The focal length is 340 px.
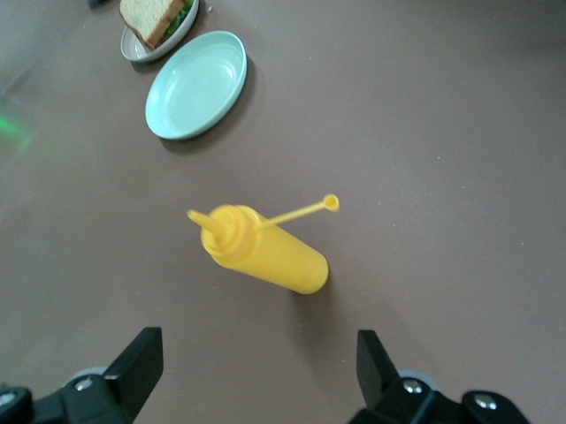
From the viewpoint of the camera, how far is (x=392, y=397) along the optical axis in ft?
0.33

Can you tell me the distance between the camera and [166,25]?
0.62 metres

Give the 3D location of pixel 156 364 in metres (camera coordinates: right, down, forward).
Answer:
(-0.055, 0.065, 0.145)

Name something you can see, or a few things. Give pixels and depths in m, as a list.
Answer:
- yellow bottle (265, 253): 0.253 m

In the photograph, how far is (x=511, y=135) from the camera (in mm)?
317

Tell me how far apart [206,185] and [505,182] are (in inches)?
13.94

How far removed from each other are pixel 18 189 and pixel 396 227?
81.0 cm

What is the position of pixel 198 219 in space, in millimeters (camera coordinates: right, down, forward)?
(-57, 4, 227)

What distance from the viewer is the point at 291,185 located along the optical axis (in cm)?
41.3

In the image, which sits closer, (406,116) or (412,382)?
(412,382)

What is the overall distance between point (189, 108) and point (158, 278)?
0.898 ft

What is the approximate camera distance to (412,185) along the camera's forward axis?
0.34 metres

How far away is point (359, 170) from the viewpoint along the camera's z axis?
378 mm

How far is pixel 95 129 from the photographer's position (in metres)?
0.68

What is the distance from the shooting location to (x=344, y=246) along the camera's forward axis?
0.35 meters

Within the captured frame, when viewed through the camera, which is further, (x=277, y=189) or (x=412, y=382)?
(x=277, y=189)

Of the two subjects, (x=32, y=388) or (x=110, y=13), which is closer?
(x=32, y=388)

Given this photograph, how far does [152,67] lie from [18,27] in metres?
0.91
